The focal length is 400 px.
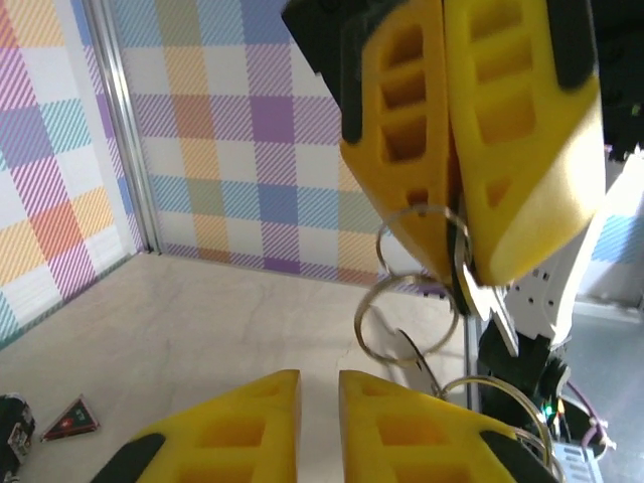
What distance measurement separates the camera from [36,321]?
715 millimetres

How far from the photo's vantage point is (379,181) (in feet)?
0.281

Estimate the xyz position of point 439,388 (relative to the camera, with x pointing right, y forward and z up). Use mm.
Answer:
(159, 508, -188)

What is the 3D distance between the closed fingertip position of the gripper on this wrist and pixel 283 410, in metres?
0.023

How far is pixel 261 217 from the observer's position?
87.1cm

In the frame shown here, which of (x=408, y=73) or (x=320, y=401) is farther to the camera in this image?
(x=320, y=401)

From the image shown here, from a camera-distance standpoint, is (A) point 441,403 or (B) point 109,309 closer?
(A) point 441,403

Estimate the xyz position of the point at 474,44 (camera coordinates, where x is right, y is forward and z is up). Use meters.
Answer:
(0.033, 0.081, 0.041)

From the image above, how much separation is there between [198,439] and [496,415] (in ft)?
1.652

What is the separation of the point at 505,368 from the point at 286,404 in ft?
1.408

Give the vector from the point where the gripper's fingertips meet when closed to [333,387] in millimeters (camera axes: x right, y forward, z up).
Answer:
(23, 458, -167)

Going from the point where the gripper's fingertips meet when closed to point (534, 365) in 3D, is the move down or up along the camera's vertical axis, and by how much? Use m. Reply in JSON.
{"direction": "down", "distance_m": 0.092}

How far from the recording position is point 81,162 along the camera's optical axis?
773mm

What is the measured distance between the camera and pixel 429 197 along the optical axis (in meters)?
0.078

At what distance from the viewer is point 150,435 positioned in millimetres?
64

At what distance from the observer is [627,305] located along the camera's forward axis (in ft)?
2.262

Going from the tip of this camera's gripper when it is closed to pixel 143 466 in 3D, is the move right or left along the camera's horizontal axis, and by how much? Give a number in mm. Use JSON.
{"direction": "left", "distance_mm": 26}

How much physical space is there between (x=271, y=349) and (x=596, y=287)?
591mm

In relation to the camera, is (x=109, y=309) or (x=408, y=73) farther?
(x=109, y=309)

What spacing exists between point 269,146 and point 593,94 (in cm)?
75.6

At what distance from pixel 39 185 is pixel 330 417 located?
2.081 ft

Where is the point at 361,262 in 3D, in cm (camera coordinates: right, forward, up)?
(9.6, 84.2, -4.1)

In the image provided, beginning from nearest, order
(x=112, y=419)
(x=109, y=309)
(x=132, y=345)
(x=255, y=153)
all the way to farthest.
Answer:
(x=112, y=419), (x=132, y=345), (x=109, y=309), (x=255, y=153)

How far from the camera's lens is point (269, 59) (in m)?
0.714

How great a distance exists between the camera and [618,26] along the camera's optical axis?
0.105m

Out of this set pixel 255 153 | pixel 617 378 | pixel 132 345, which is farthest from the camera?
pixel 255 153
